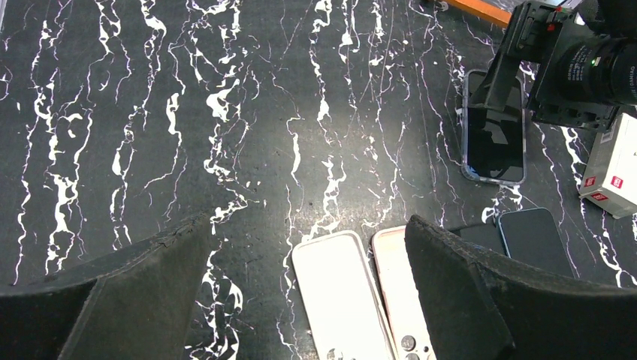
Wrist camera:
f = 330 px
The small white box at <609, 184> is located 16.0 in from the end effector's fingertips.
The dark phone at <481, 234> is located 11.6 in from the end effector's fingertips.
